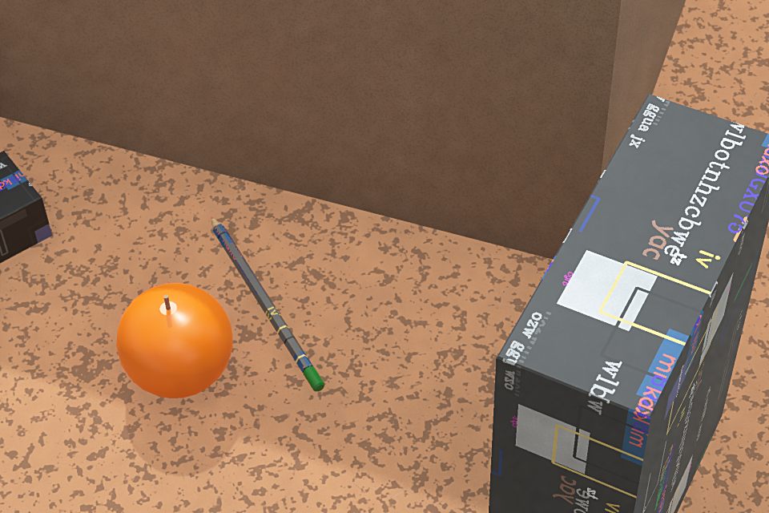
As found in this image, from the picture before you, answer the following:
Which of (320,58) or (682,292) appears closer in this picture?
(682,292)

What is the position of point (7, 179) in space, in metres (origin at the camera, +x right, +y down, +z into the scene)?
(-0.218, -0.045, 0.971)

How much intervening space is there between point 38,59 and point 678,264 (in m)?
0.464

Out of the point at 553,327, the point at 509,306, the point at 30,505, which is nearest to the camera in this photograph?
the point at 553,327

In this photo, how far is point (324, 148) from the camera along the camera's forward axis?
0.965 metres

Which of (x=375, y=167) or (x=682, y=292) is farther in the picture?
(x=375, y=167)

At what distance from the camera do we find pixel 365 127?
0.938 metres

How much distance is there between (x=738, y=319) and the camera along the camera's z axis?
802 millimetres

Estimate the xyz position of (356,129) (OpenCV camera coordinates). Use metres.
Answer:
(-0.016, -0.071, 0.942)

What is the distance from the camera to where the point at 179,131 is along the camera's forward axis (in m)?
1.000

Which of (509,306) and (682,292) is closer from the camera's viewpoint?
(682,292)

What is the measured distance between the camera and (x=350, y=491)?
0.875 m

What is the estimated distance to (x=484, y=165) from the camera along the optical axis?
0.928m

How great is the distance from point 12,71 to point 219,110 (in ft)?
0.453

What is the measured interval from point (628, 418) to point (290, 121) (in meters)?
0.370

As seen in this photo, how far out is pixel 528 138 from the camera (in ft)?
2.951

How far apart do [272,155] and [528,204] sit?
0.157m

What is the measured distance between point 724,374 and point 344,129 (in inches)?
10.13

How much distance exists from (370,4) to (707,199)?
237mm

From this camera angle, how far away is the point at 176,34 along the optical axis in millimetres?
934

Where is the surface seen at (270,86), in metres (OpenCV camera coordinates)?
(-0.064, -0.095, 0.941)

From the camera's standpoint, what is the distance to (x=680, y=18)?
1.094 metres

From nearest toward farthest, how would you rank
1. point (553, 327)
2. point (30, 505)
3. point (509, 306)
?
point (553, 327) < point (30, 505) < point (509, 306)
